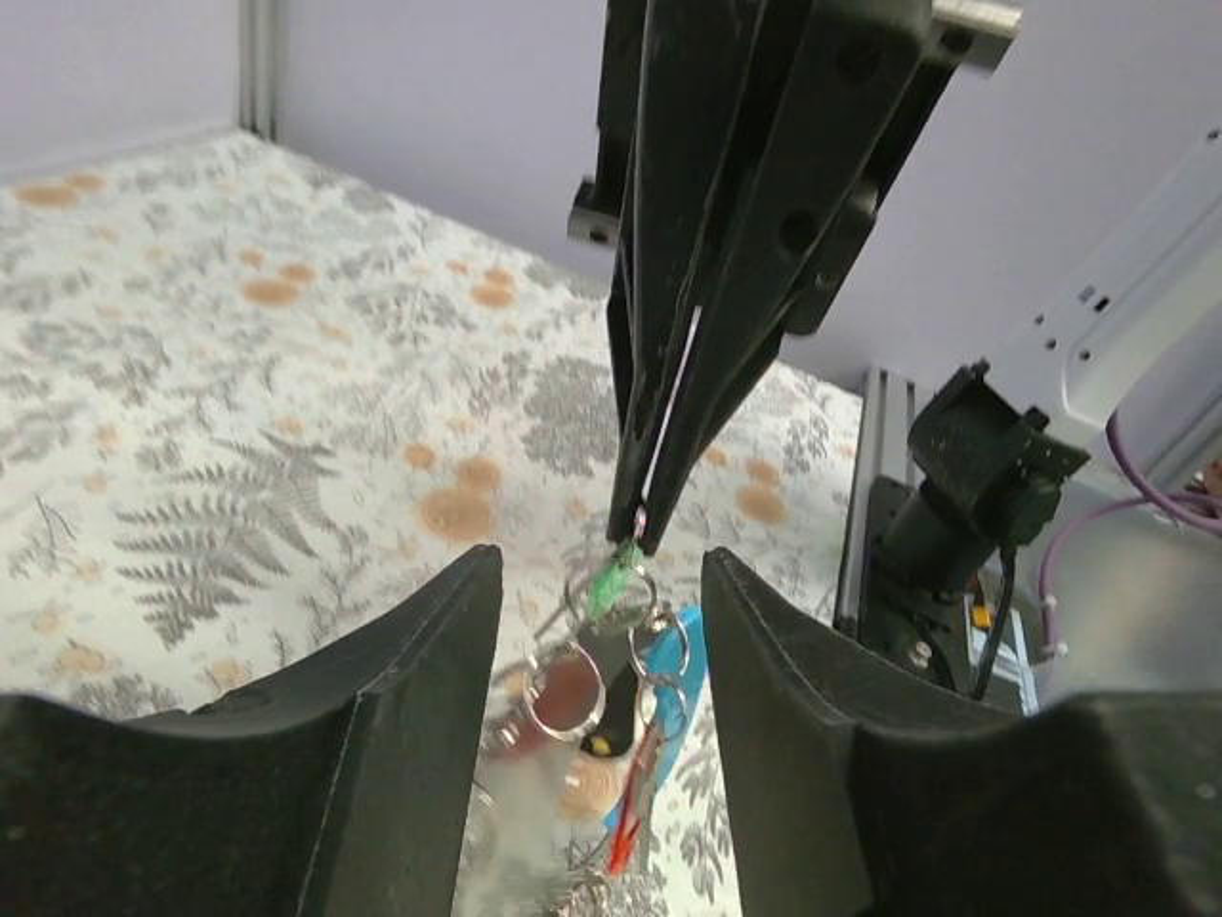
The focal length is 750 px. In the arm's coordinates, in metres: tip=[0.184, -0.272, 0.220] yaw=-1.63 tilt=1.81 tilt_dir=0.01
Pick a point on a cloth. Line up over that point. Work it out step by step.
Cloth: pixel (287, 386)
Going straight down, the gripper lands at: (537, 716)
Offset right in the image ≈ -0.163 m
Offset up in the image ≈ 0.314 m
Image right, in the arm's axes = (cos(yaw), sin(yaw)) = (cos(-1.63), sin(-1.63)) = (-0.059, -0.998)
Image up, in the arm's axes = (-sin(yaw), cos(yaw)) = (0.998, -0.059)
Move = offset right · image right + offset up · image up = -0.163 · (-0.059, -0.998) + 0.314 · (0.998, -0.059) = (0.323, 0.144) m
New position = tip + move = (0.184, -0.272) + (0.323, 0.144) = (0.507, -0.128) m
Length of the move = √(0.323² + 0.144²) = 0.354 m
Lined up already (within 0.02 m)? 0.354 ≥ 0.02, so no
